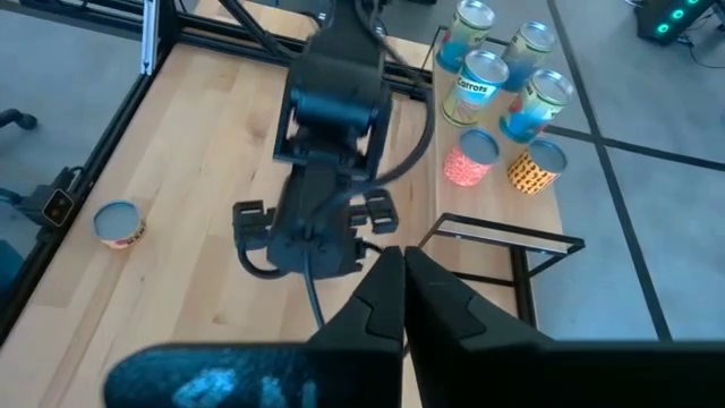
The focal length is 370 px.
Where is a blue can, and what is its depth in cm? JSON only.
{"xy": [545, 96], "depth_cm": 53.4}
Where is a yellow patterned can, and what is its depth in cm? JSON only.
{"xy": [537, 168], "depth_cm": 51.7}
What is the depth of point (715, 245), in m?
1.970
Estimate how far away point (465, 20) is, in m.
0.591
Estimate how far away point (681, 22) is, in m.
2.993
